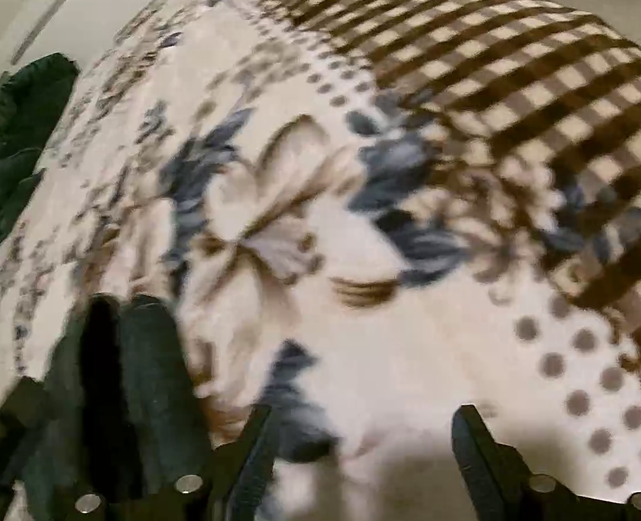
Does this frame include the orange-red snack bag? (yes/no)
no
Depth to the surface at (198,240), please. I need it in inches.
10.7
Work out whether the surface at (143,251) or the surface at (156,344) is the more distant one.
surface at (143,251)
Distance, the surface at (586,230) to the bed cover at (426,213) in inches?
3.5
